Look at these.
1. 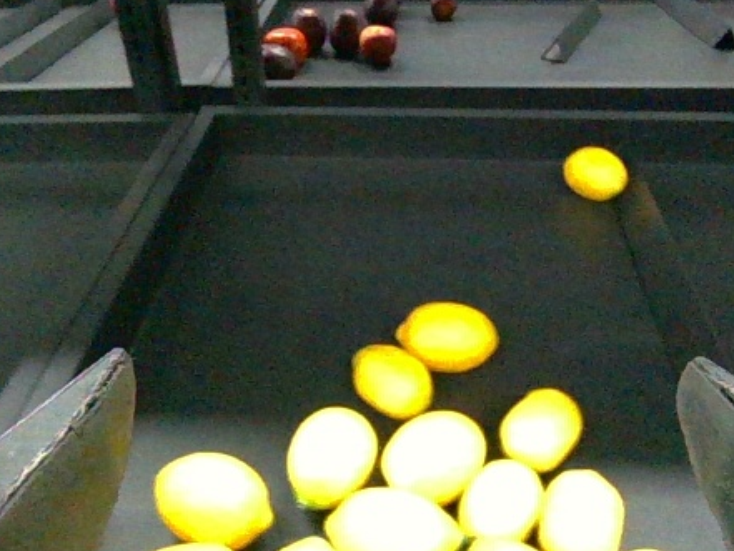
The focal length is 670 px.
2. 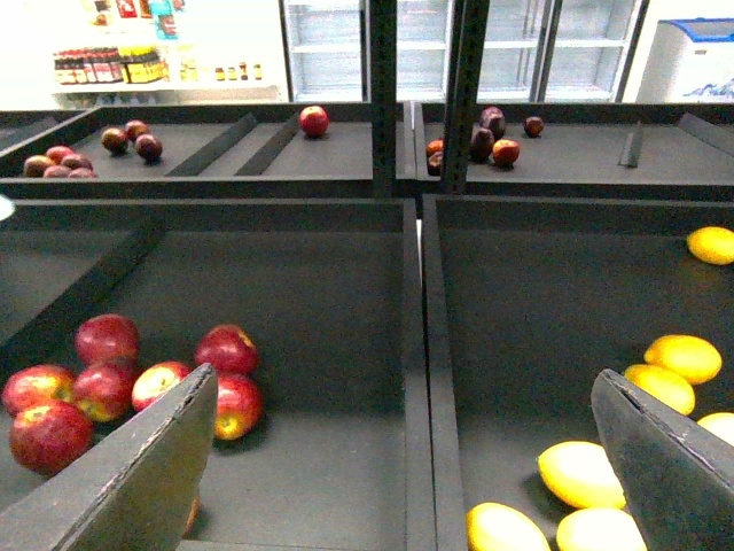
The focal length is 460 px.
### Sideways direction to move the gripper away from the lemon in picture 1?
right

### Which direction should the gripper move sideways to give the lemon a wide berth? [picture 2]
left

